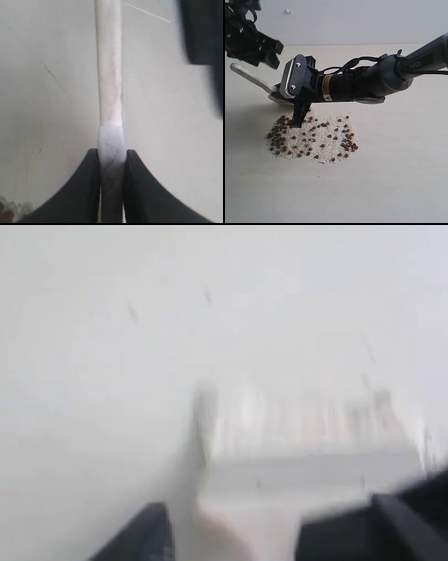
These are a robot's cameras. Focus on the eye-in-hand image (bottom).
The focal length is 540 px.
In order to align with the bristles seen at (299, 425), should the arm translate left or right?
right

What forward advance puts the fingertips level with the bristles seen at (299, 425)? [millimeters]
144mm

